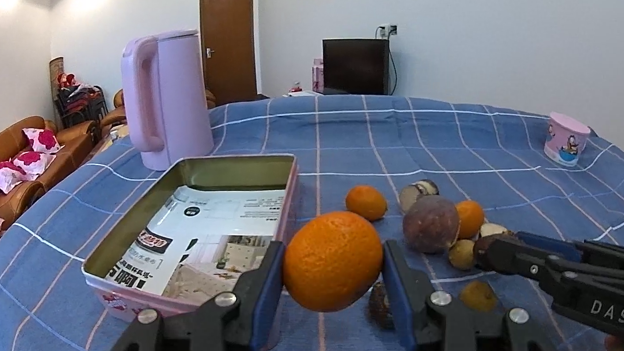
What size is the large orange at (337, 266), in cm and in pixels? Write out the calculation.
Actual size ≈ 3.7 cm
Opposite edges: (300, 229), (364, 293)
Size in pixels = √((364 - 300)² + (293 - 229)²) = 91 px
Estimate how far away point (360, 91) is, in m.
1.884
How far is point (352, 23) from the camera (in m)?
1.951
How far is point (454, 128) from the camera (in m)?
0.472
